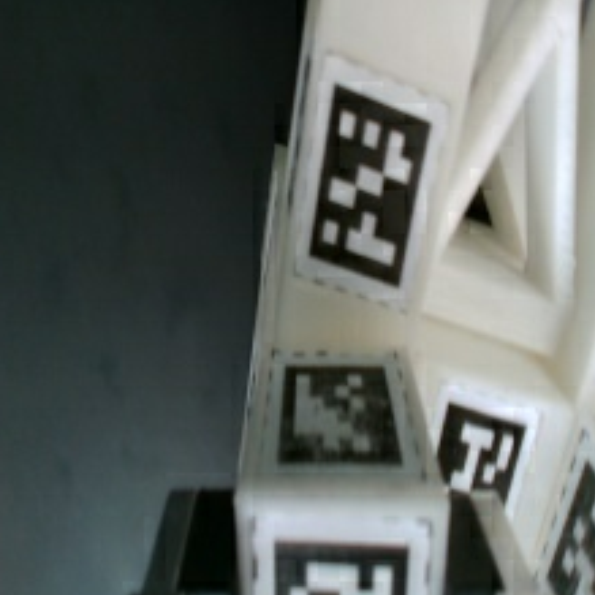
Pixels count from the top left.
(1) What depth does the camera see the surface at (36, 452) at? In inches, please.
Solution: Estimated at 8.1 inches.
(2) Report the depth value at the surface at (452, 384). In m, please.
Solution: It's roughly 0.107 meters from the lens.
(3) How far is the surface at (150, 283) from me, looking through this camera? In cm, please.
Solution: 19.3 centimeters or so.
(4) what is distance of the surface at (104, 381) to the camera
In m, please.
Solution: I'd estimate 0.201 meters.
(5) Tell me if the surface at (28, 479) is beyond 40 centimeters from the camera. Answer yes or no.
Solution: no
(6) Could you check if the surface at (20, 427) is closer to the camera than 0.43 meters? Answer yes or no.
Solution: yes
